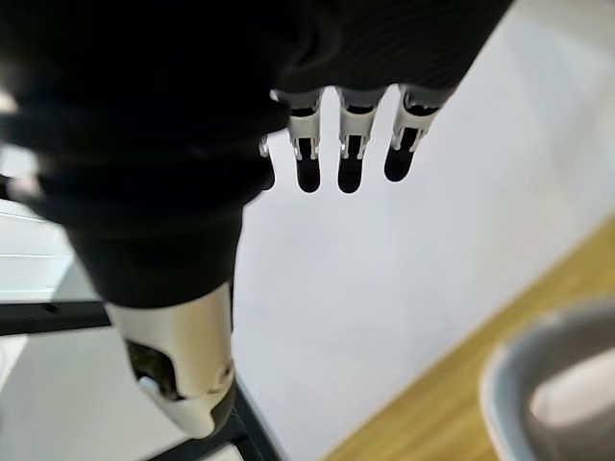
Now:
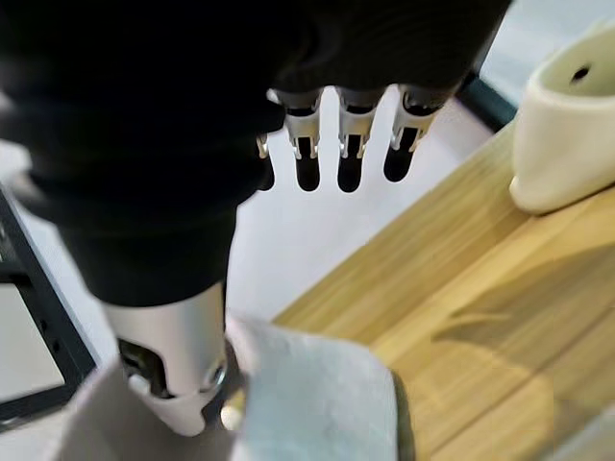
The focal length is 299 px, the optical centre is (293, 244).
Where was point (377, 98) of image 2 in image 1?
on the gripper
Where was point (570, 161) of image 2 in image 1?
out of view
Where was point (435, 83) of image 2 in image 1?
on the gripper
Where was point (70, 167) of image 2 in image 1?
on the gripper
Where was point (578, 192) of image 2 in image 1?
out of view
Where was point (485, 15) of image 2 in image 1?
on the gripper
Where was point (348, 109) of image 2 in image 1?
on the gripper
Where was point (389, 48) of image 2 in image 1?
on the gripper
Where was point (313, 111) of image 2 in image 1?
on the gripper
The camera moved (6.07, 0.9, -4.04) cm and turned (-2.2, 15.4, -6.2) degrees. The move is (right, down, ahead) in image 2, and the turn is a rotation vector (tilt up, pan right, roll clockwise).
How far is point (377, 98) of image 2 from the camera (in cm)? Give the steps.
Match in image 1: it moves with the camera, so can't triangulate
Depth by eye ≈ 11.4 cm
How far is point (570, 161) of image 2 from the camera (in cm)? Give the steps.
Match in image 1: out of view, so can't triangulate
Depth by eye ≈ 17.4 cm
